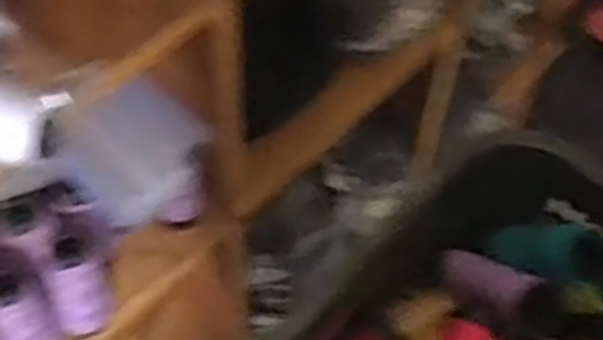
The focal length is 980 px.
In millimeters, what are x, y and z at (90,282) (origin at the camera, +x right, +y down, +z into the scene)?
(-174, 93, 795)

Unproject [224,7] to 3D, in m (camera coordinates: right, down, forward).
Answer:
(-0.053, -0.113, 0.674)

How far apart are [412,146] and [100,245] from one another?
1.745 ft

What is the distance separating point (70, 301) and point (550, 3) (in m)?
0.884

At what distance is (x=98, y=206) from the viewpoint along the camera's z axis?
0.770 metres

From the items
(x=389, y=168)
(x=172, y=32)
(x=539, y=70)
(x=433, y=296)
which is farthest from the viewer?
(x=539, y=70)

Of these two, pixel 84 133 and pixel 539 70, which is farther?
pixel 539 70

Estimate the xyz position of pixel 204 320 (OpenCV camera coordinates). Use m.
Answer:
(-0.111, 0.170, 1.107)

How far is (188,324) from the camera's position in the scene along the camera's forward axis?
1119mm

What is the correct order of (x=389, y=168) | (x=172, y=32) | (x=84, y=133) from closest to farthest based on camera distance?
1. (x=172, y=32)
2. (x=84, y=133)
3. (x=389, y=168)

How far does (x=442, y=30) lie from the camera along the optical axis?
3.359ft

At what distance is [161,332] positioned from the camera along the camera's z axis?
111.2 cm

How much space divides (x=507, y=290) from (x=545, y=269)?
0.033 metres

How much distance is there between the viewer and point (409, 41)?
964 millimetres

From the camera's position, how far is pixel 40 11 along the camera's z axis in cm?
65.0

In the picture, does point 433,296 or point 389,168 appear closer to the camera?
point 433,296

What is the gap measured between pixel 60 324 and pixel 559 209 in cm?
42.4

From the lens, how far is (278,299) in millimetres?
1076

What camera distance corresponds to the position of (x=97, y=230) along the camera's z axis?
2.556ft

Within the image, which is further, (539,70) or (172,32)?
(539,70)

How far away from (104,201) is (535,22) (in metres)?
0.871

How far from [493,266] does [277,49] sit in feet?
0.902

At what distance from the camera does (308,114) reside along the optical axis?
94.2cm
